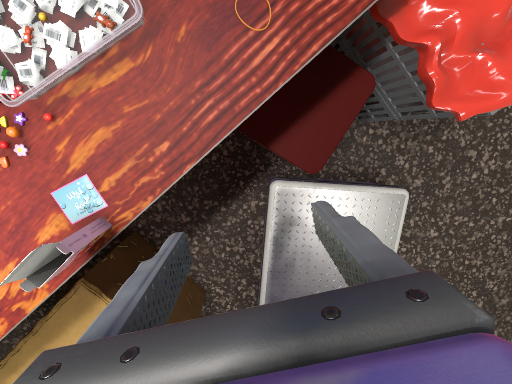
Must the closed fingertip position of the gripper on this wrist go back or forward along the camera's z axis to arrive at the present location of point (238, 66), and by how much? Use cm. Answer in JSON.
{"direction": "forward", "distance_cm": 15.3}

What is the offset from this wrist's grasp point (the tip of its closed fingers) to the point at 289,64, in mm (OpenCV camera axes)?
(47, -192, 154)

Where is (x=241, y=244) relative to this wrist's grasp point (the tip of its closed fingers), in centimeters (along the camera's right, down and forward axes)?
(-6.2, 21.1, 101.1)

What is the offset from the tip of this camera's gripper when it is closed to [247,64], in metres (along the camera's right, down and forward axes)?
(-0.007, -0.192, 0.152)

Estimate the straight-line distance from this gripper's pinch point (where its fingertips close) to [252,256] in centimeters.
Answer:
106.1

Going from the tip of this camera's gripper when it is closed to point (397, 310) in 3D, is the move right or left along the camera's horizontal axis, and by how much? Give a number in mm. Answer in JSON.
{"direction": "right", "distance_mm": 36}

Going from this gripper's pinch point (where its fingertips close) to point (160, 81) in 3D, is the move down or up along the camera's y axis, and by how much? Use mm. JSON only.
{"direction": "up", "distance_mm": 171}

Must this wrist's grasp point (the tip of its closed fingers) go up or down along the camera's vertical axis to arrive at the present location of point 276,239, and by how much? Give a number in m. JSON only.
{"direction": "down", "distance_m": 0.150}

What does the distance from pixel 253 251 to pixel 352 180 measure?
0.54 metres

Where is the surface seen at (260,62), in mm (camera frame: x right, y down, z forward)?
(6, -166, 336)

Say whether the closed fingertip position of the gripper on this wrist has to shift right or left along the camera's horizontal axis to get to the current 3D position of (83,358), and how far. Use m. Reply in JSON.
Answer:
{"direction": "left", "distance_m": 0.041}

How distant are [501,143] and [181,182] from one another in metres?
1.37

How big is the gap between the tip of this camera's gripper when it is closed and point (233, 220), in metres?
0.99

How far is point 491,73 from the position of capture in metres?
0.43

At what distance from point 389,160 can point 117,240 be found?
4.076 ft

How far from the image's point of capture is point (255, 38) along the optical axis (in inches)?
12.95

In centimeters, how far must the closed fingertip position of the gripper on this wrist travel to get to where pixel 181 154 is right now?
21.8

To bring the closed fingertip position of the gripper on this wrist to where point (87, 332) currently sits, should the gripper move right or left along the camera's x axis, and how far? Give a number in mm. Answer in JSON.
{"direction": "left", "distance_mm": 57}

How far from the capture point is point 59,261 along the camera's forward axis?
0.35 m

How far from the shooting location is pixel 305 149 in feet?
2.17
